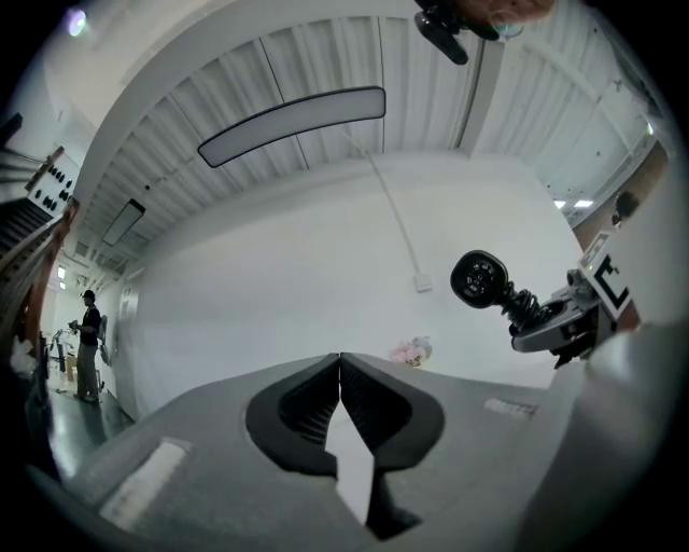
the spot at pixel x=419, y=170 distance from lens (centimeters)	111.6
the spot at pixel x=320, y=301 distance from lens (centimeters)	86.5
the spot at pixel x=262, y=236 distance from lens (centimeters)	108.6
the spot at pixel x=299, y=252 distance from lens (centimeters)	98.9
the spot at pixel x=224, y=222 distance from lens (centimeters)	122.6
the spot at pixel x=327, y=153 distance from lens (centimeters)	121.2
